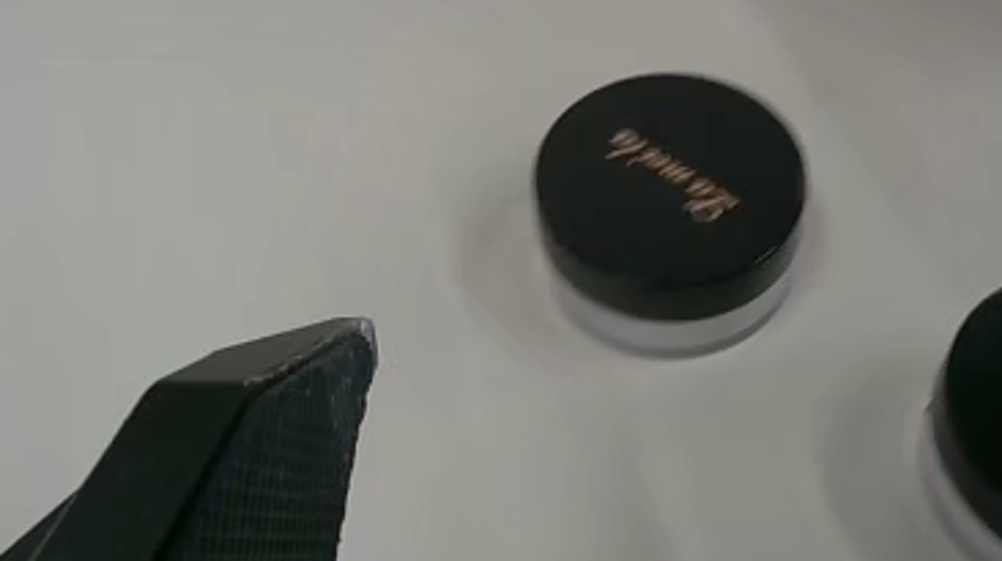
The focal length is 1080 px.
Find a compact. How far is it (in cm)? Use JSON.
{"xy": [672, 187], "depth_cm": 20.2}
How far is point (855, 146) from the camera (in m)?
0.241
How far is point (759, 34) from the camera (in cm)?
26.5
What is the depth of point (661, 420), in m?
0.204
